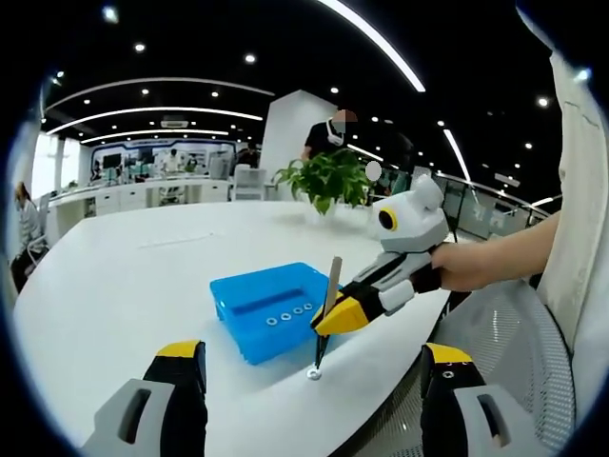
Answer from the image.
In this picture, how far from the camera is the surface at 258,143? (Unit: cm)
478.0 cm
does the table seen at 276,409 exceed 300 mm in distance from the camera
no
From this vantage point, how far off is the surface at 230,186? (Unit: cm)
259.5 cm
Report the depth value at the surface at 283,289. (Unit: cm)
33.1 cm
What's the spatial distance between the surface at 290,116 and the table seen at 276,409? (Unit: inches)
140.3 in
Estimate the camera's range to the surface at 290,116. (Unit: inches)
109.9 in
